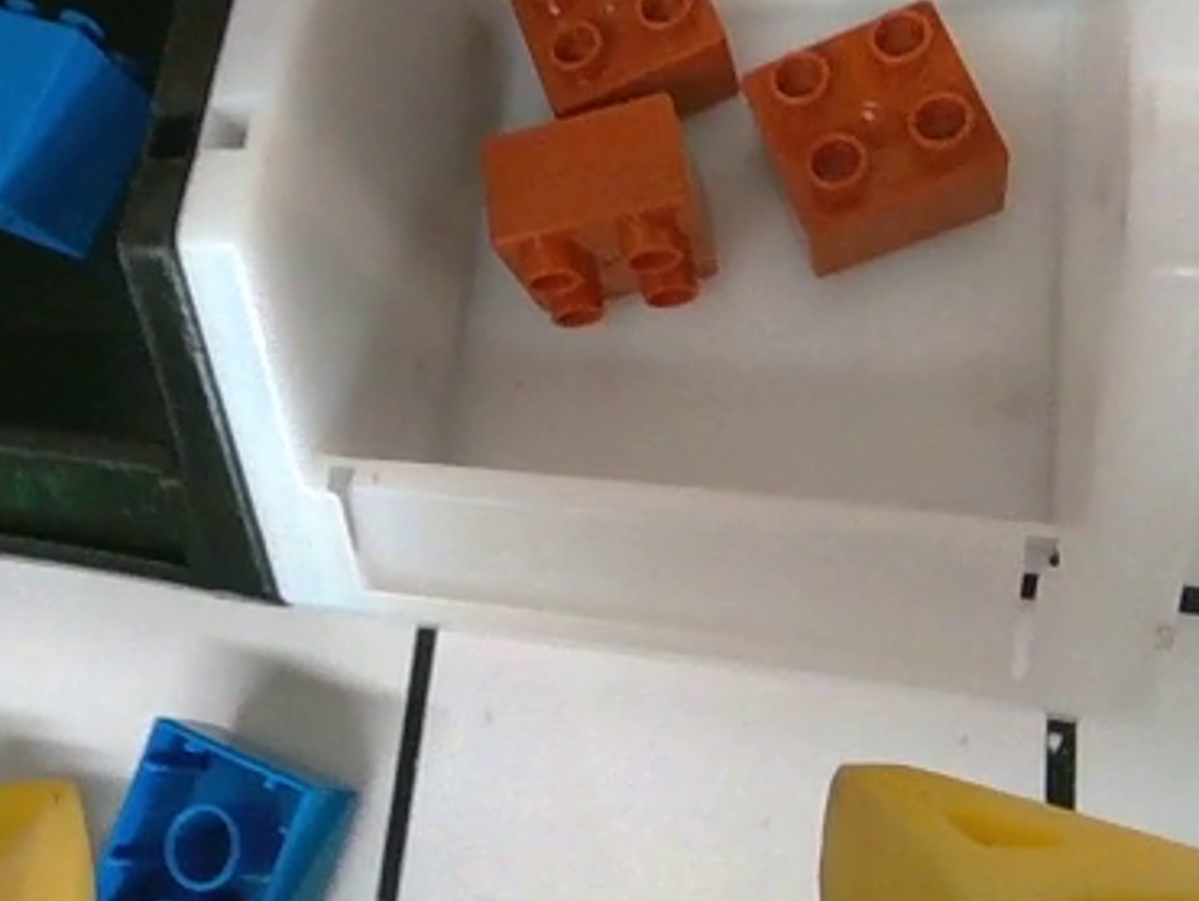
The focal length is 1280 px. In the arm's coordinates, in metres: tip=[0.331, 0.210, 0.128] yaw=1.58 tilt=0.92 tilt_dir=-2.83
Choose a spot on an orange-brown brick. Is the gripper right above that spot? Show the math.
Orange-brown brick: pixel (879, 131)
Going straight down, the gripper lands at: (730, 871)
Error right in the image ≈ 0.038 m
Error up in the image ≈ 0.106 m
Image right, in the arm's axes = (cos(yaw), sin(yaw)) = (cos(1.58), sin(1.58)) = (-0.009, 1.000)
Image up, in the arm's axes = (-sin(yaw), cos(yaw)) = (-1.000, -0.009)
Move = error right · image right + error up · image up = 0.038 · (-0.009, 1.000) + 0.106 · (-1.000, -0.009) = (-0.106, 0.037) m
Target = tip + move = (0.331, 0.210) + (-0.106, 0.037) = (0.225, 0.247) m
Distance to move = √((-0.106)² + 0.037²) = 0.112 m
Lined up (within 0.02 m)? 0.112 ≥ 0.02, so no
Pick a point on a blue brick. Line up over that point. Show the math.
Blue brick: pixel (21, 131)
Going straight down, the gripper lands at: (730, 871)
Error right in the image ≈ -0.117 m
Error up in the image ≈ 0.137 m
Image right, in the arm's axes = (cos(yaw), sin(yaw)) = (cos(1.58), sin(1.58)) = (-0.009, 1.000)
Image up, in the arm's axes = (-sin(yaw), cos(yaw)) = (-1.000, -0.009)
Move = error right · image right + error up · image up = -0.117 · (-0.009, 1.000) + 0.137 · (-1.000, -0.009) = (-0.136, -0.118) m
Target = tip + move = (0.331, 0.210) + (-0.136, -0.118) = (0.195, 0.092) m
Distance to move = √((-0.136)² + (-0.118)²) = 0.180 m
Already lined up (within 0.02 m)? 0.180 ≥ 0.02, so no
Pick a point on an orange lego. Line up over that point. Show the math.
Orange lego: pixel (620, 17)
Going straight down, the gripper lands at: (730, 871)
Error right in the image ≈ 0.000 m
Error up in the image ≈ 0.138 m
Image right, in the arm's axes = (cos(yaw), sin(yaw)) = (cos(1.58), sin(1.58)) = (-0.009, 1.000)
Image up, in the arm's axes = (-sin(yaw), cos(yaw)) = (-1.000, -0.009)
Move = error right · image right + error up · image up = 0.000 · (-0.009, 1.000) + 0.138 · (-1.000, -0.009) = (-0.138, -0.001) m
Target = tip + move = (0.331, 0.210) + (-0.138, -0.001) = (0.193, 0.209) m
Distance to move = √((-0.138)² + (-0.001)²) = 0.138 m
Already lined up (within 0.02 m)? 0.138 ≥ 0.02, so no
